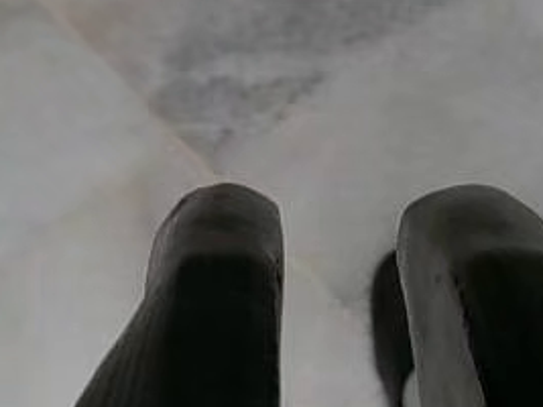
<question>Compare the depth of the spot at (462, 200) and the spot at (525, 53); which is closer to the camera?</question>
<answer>the spot at (462, 200)</answer>
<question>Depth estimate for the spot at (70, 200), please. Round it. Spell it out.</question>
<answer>sixty-four centimetres</answer>
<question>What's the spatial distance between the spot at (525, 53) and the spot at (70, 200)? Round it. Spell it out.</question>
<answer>thirty-six centimetres</answer>
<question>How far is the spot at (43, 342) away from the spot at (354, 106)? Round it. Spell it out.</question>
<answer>thirty-one centimetres</answer>
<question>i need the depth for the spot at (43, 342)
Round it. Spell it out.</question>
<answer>sixty-six centimetres</answer>
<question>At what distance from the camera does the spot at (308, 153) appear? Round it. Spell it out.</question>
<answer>sixty-two centimetres</answer>
